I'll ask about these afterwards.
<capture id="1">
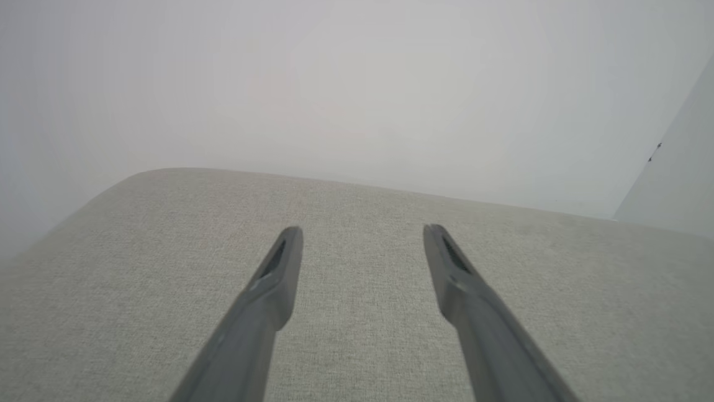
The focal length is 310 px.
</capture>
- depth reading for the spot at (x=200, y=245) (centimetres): 32.1
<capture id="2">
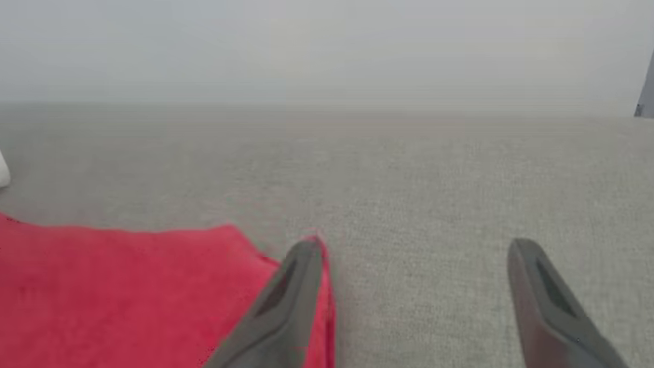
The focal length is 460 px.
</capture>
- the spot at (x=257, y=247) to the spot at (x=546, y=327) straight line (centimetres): 21.2
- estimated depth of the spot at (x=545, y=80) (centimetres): 50.7
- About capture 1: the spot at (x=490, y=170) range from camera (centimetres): 66.9
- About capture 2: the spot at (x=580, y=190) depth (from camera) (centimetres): 27.1
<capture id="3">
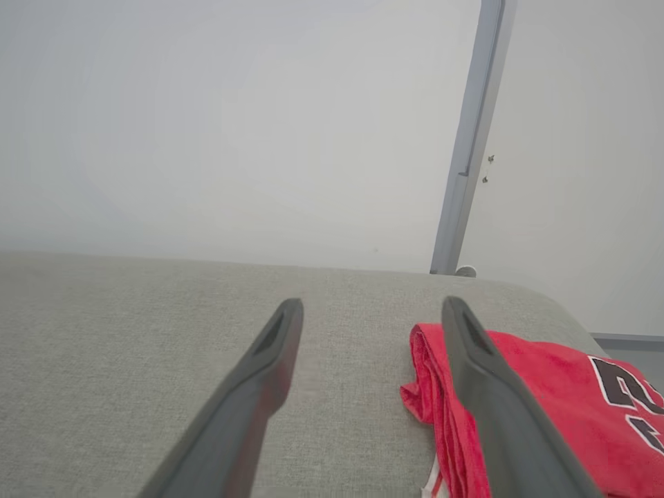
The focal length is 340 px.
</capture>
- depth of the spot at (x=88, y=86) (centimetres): 52.6
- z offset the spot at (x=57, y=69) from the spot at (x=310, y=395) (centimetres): 24.3
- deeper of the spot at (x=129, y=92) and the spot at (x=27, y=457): spot at (x=129, y=92)
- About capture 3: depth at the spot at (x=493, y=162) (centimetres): 59.0
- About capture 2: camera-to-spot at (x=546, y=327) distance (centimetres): 7.8
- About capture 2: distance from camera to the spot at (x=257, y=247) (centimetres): 27.4
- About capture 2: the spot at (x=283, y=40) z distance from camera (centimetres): 55.2
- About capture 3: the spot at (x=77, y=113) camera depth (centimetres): 54.5
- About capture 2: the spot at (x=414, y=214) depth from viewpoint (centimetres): 27.4
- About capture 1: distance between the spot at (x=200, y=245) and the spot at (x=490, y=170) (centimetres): 58.6
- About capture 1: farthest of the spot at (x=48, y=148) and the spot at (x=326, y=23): spot at (x=48, y=148)
